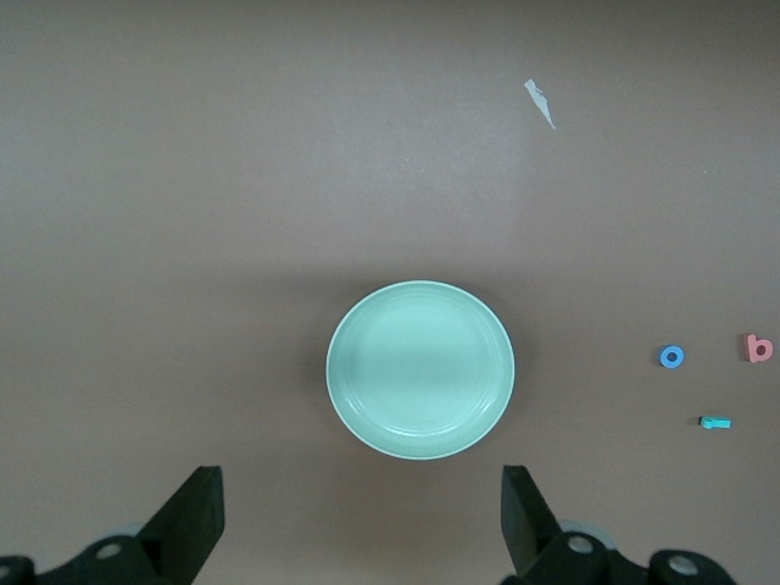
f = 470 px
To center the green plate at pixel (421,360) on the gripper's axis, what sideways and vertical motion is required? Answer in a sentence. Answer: The in-plane displacement from the gripper axis to the green plate at pixel (421,360) amounts to 4.0 cm right and 3.7 cm down.
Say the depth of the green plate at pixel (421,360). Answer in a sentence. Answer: From where the picture was taken, the green plate at pixel (421,360) is about 52.0 cm away.
